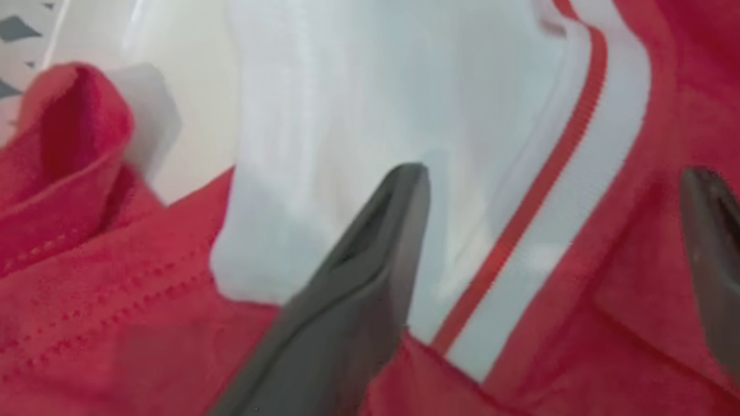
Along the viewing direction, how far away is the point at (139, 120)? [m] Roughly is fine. Looks like 0.14 m.
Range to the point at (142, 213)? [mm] Somewhere near 139 mm.
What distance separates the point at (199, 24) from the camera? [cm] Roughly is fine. Approximately 14 cm.
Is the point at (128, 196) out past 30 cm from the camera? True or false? False.
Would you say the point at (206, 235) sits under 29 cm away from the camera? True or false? True.
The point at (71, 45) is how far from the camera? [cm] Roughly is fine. Around 13 cm.
